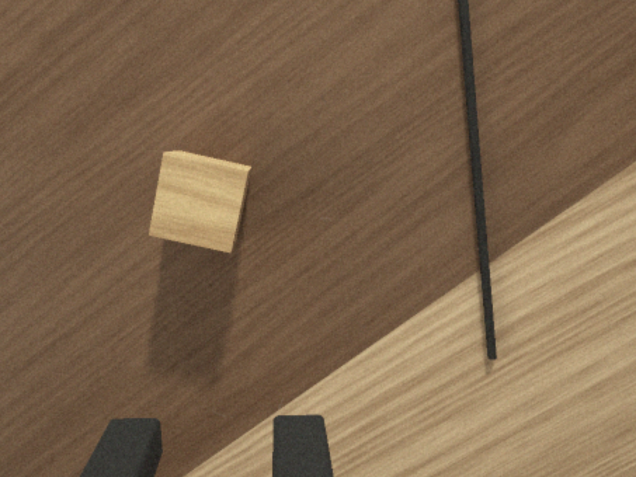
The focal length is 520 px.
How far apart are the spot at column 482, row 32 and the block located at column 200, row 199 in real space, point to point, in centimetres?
11.7 centimetres

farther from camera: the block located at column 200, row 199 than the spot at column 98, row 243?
no

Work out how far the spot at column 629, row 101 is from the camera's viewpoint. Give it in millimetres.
200 millimetres

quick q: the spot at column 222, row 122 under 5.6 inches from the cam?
no

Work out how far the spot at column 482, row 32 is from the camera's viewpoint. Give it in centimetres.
19.1 centimetres

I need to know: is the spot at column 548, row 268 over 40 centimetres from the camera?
no

